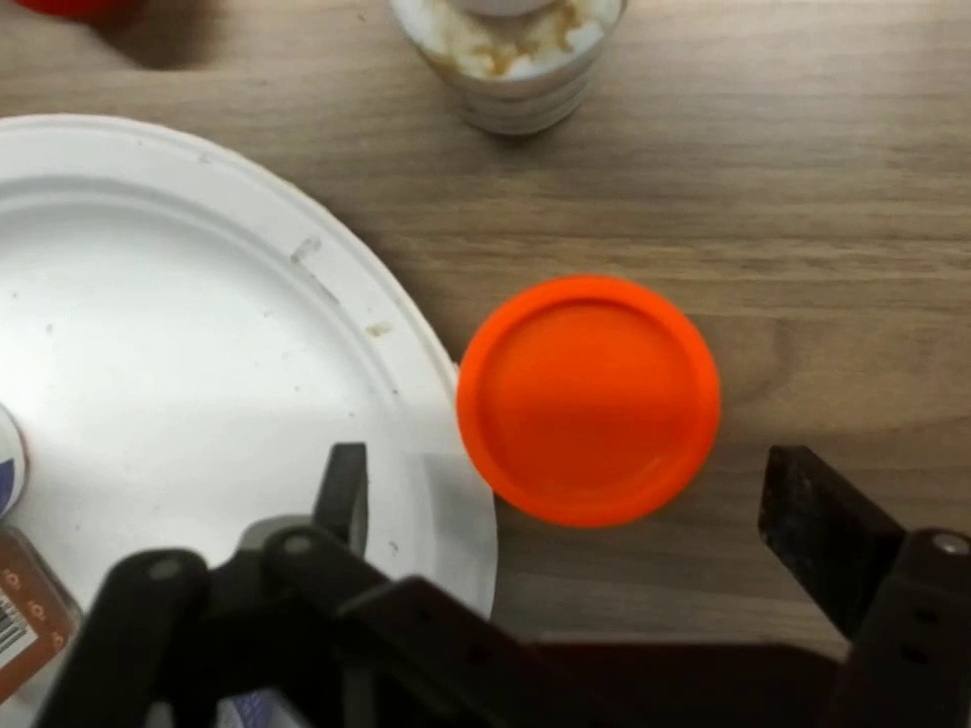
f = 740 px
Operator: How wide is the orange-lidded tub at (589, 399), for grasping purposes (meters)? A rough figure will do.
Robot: 0.05 meters
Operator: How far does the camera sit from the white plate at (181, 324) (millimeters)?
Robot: 209 millimeters
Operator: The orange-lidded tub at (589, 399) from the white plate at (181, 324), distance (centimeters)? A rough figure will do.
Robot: 12 centimeters
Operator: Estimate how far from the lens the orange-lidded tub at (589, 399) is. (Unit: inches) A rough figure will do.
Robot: 6 inches
